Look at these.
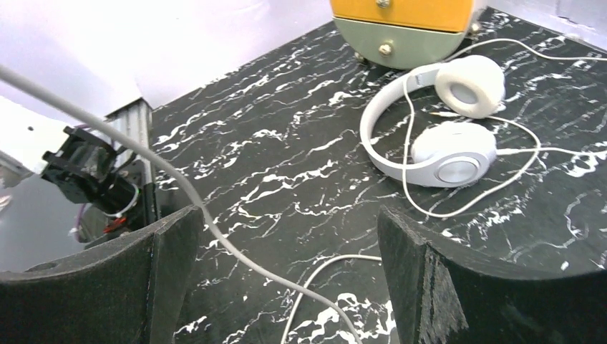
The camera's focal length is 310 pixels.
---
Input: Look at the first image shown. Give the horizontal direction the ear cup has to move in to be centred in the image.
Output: left
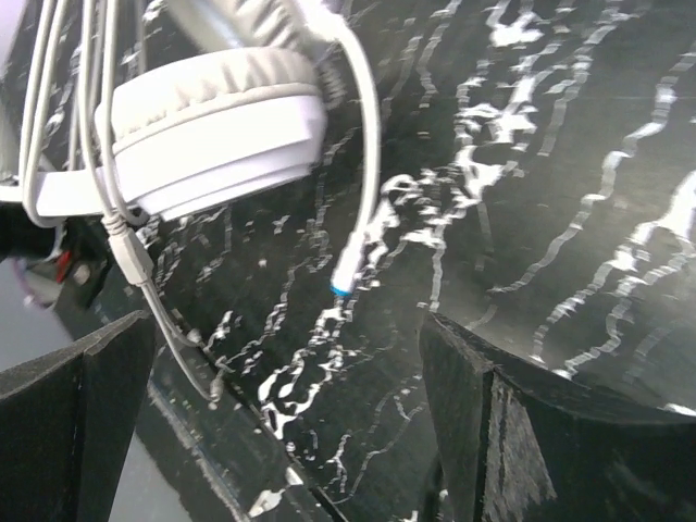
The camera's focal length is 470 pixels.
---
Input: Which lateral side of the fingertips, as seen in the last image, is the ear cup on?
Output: left
